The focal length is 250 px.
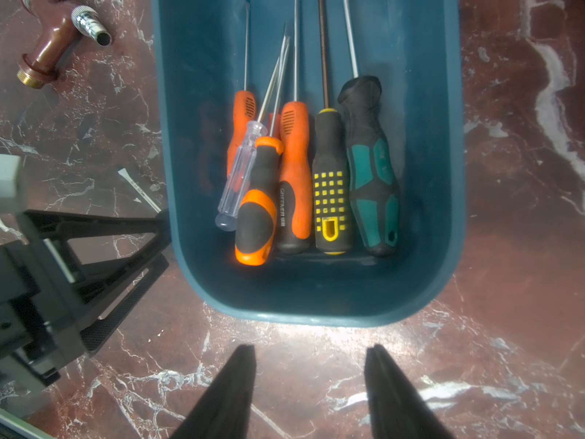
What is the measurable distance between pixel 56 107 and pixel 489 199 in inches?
17.34

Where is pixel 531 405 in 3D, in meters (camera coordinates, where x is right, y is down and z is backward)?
(0.159, 0.115, -0.154)

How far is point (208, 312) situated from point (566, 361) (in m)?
0.272

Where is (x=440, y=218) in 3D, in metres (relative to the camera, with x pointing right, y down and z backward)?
(0.077, 0.000, -0.122)

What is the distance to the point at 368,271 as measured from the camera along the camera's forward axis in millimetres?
168

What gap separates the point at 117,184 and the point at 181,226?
161mm

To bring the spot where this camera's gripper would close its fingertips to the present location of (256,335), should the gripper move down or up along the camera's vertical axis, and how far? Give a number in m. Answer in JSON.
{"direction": "down", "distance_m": 0.047}

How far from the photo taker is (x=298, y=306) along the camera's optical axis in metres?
0.143

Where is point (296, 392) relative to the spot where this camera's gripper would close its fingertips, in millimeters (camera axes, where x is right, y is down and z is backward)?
(-3, 90, -119)

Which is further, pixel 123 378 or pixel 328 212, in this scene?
pixel 123 378

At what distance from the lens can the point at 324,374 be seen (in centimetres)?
20.5

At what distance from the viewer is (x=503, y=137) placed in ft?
0.493

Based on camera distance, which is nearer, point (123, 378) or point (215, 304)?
point (215, 304)

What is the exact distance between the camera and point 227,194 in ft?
0.577

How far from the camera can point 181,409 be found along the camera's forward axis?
0.261 meters

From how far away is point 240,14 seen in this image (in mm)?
204

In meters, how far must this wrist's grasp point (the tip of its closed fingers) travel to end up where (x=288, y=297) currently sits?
0.060

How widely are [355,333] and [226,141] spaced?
0.177 m

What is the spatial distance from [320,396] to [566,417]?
0.165 m

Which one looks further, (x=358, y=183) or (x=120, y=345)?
(x=120, y=345)

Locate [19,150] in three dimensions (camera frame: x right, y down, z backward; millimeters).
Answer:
(-337, -80, -329)

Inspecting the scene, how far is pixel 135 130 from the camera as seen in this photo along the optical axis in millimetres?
260

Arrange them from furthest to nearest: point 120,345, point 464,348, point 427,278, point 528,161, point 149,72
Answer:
point 120,345 > point 149,72 > point 464,348 > point 528,161 > point 427,278

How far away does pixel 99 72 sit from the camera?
273mm

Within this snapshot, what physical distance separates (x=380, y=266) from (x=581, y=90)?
15.5 centimetres

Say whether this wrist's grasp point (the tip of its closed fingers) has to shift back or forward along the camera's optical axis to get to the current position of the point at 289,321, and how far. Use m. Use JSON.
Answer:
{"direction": "forward", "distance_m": 0.042}

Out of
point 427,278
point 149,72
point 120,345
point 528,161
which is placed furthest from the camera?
point 120,345
